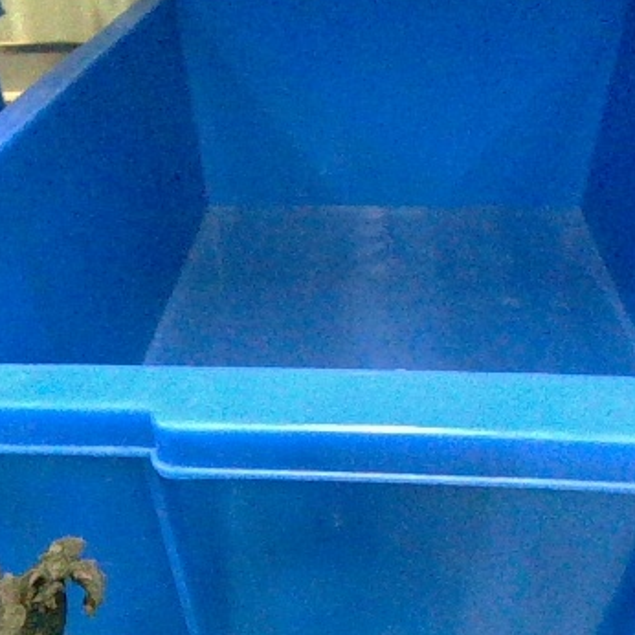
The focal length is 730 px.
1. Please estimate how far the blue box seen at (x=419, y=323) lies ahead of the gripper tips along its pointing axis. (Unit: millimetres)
377
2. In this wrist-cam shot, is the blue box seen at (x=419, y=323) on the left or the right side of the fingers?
right
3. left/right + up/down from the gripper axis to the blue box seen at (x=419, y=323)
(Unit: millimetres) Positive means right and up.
[57, -115]
